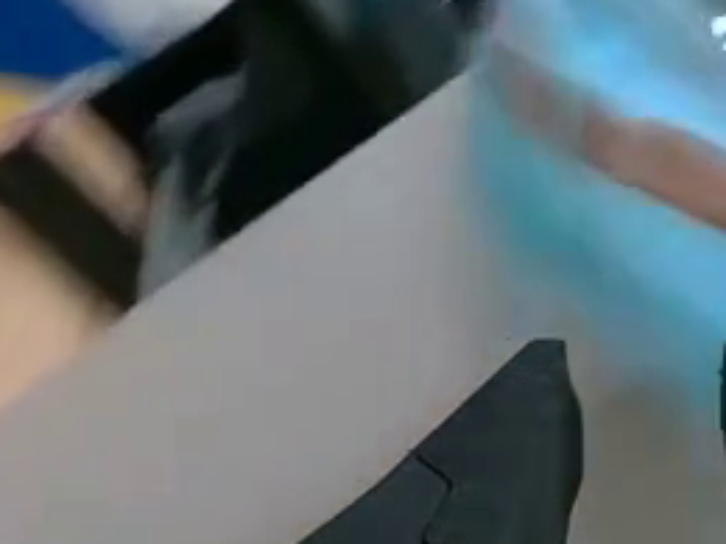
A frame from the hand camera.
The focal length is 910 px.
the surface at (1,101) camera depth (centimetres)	39.8
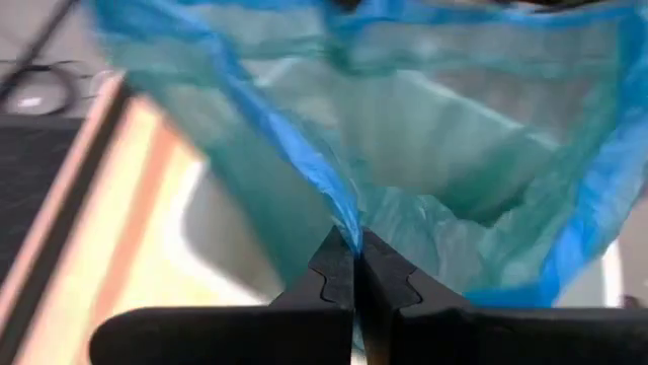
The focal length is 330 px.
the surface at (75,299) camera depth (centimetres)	37.5
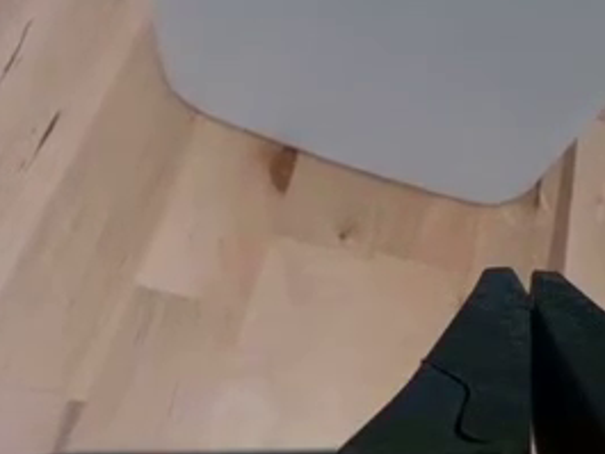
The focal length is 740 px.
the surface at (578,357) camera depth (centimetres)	7.4
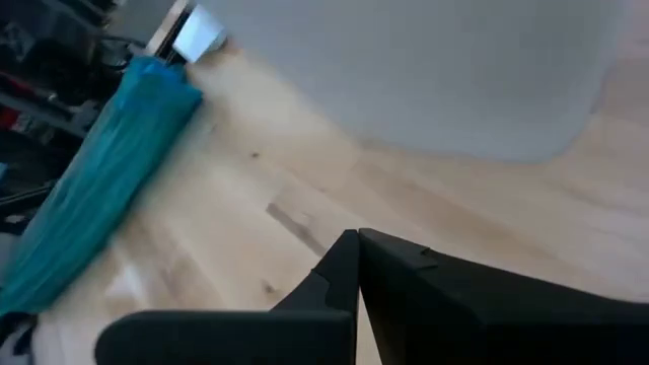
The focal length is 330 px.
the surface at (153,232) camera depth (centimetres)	40.6
